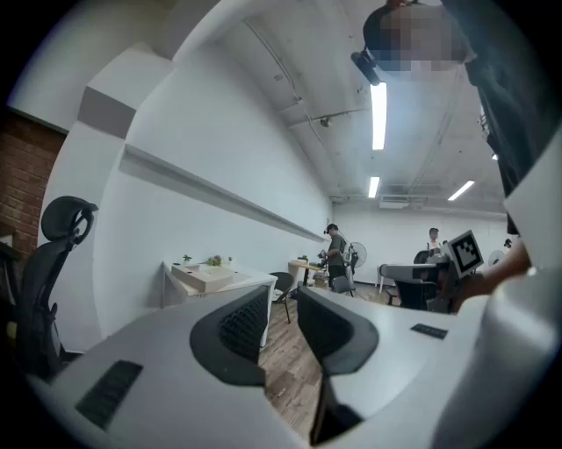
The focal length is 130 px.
Prompt: Straight-line distance, pixel (313,293) to pixel (402,213)? (in cm) Number only.
Response: 604.9

Prompt: How far is pixel (202,111) from the flat box at (206,277)? (in cm) Number only.
Response: 134.8

Prompt: How far is pixel (350,253) from where the picture was taken? (in cm) Number only.
Response: 241.8

Prompt: quick check: pixel (181,277) or pixel (313,293) closer to cam?
Response: pixel (313,293)

Prompt: What is the depth value of the flat box at (206,277)? (in cm) Number only.
Response: 65.6

Prompt: how far apart pixel (181,277) and pixel (350,253)
(in cm) Number only.
Response: 265.4

